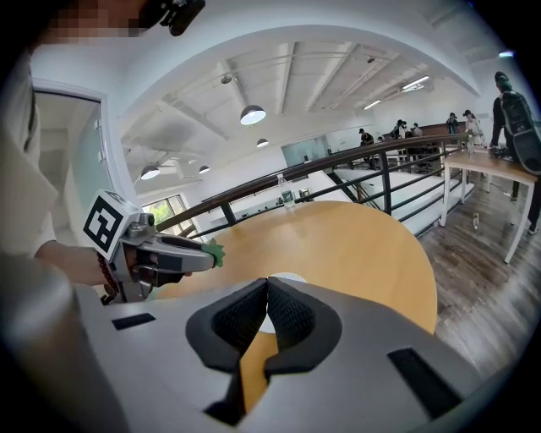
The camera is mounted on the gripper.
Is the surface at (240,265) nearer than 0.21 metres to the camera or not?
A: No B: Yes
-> A: No
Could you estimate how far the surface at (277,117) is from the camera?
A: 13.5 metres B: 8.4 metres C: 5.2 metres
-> C: 5.2 metres
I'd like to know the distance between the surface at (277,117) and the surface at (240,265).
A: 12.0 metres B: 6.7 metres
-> B: 6.7 metres
